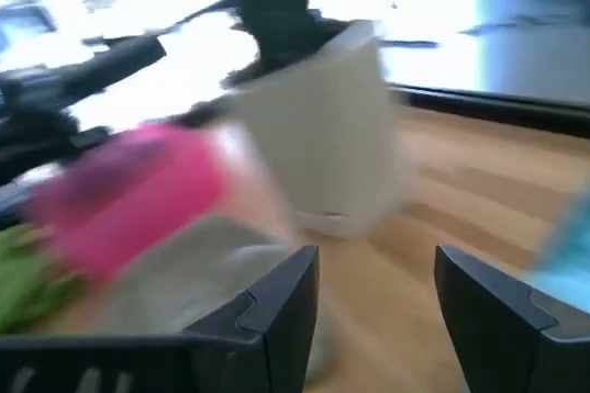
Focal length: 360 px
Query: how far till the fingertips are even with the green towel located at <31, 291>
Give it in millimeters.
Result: 198
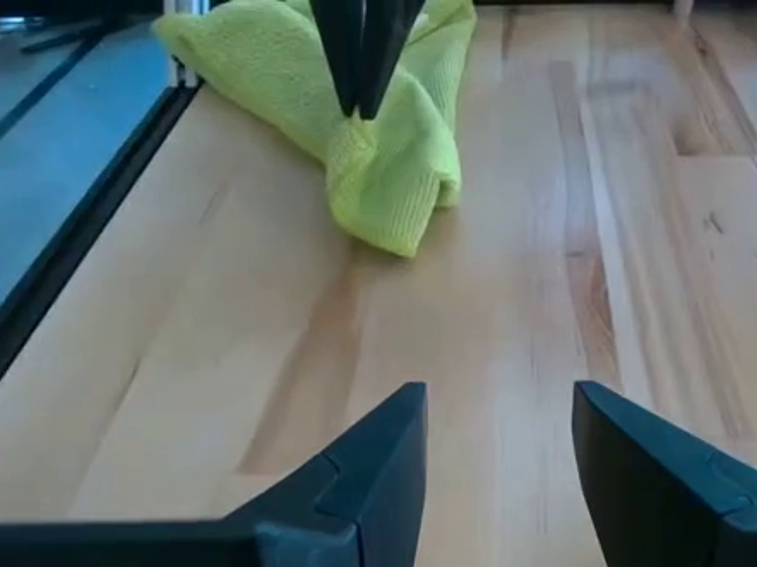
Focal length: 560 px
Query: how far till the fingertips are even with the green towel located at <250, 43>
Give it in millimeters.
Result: 248
